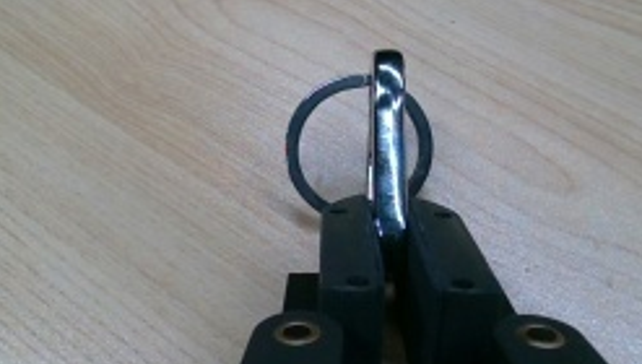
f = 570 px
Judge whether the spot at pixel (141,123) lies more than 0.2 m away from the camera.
no
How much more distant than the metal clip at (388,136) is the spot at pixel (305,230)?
roughly 0.024 m
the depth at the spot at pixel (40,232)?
roughly 0.123 m
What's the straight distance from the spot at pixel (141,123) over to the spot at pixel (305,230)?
roughly 0.050 m
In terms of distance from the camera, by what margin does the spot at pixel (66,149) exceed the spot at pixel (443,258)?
roughly 0.053 m
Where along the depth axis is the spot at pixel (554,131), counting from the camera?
roughly 0.126 m
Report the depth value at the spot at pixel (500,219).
roughly 0.116 m
